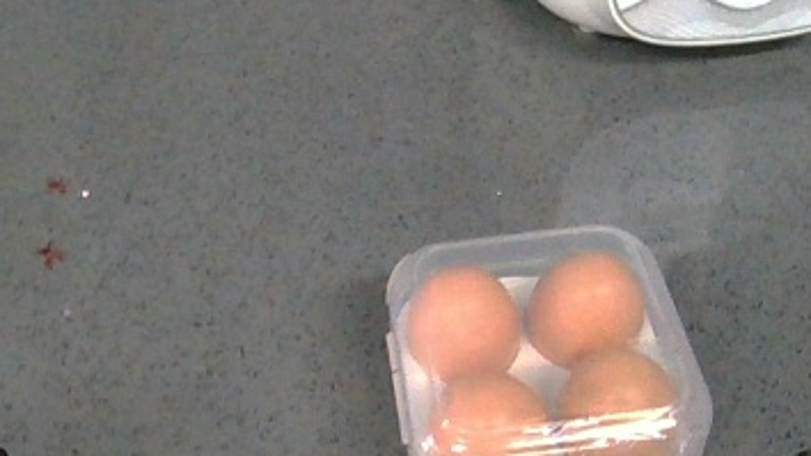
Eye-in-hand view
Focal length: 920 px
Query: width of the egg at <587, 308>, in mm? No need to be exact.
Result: around 42 millimeters
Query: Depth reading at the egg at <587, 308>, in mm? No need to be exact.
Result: around 328 millimeters
